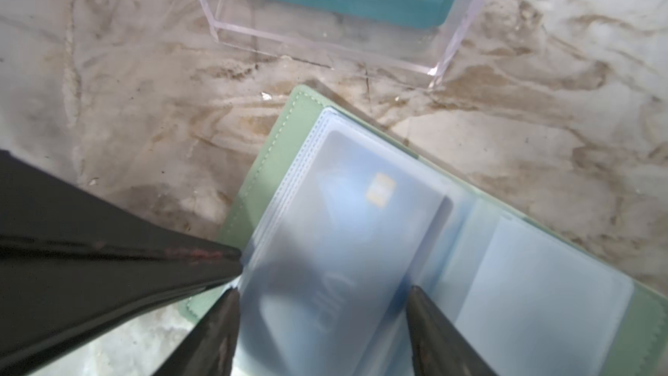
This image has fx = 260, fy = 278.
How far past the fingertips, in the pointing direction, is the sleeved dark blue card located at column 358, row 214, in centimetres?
approx. 1.7 centimetres
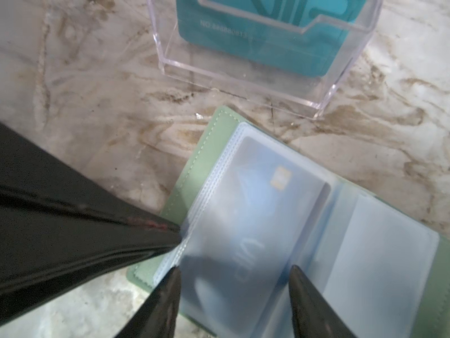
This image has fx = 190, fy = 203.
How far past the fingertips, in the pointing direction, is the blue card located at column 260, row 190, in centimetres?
approx. 2.5 centimetres
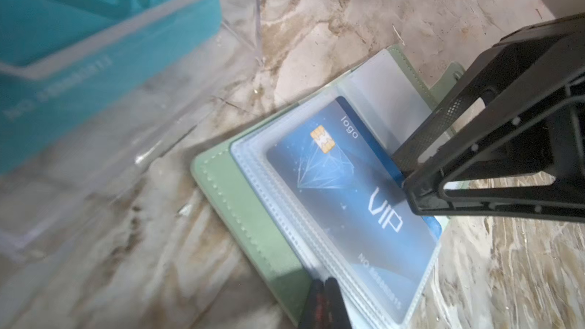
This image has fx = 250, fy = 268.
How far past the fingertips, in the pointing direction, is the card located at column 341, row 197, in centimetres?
approx. 2.6 centimetres
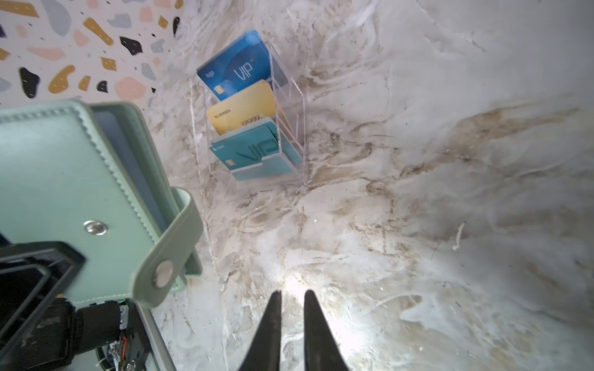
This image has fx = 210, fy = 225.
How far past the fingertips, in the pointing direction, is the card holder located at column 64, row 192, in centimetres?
approx. 1.7 centimetres
